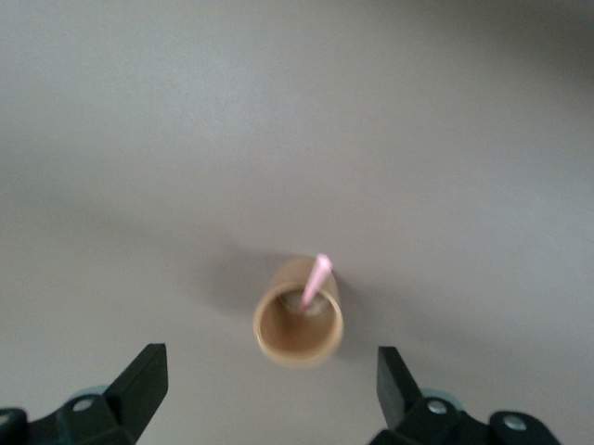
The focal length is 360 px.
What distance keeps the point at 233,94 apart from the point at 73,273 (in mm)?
313

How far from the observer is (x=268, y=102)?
0.425 meters

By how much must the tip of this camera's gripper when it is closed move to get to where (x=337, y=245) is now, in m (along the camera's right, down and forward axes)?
(0.057, -0.034, 0.278)

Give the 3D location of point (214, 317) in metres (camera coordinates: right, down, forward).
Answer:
(-0.109, 0.121, 0.464)

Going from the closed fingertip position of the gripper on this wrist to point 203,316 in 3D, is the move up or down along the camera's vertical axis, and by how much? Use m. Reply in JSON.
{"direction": "down", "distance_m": 0.061}

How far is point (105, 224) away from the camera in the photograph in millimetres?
457

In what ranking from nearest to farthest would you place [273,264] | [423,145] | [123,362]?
1. [423,145]
2. [273,264]
3. [123,362]

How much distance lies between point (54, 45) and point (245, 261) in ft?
1.150

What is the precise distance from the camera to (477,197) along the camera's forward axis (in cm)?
42.3

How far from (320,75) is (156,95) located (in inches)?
7.84

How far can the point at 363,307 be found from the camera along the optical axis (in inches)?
17.71

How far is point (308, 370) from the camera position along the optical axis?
0.465m

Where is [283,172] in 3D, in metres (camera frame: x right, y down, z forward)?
(-0.019, -0.062, 0.435)

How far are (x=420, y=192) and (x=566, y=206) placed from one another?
17.0 cm

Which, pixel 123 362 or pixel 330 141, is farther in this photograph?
pixel 123 362

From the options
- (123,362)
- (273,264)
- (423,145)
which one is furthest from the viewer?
(123,362)

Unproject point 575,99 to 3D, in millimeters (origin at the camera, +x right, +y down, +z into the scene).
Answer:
(312, -141, 402)

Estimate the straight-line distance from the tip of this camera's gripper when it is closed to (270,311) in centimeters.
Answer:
21.0

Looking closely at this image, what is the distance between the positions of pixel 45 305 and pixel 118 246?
5.36 inches

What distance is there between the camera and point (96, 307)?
0.473m

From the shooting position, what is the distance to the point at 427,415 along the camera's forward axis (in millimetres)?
100

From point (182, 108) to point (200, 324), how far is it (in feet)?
0.901

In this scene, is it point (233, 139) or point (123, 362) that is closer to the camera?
point (233, 139)

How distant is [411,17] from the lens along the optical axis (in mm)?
402

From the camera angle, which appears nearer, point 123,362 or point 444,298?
point 444,298

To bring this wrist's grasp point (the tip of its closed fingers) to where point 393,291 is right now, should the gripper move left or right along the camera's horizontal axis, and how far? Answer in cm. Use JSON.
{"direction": "right", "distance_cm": 12.8}

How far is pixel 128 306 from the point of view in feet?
1.542
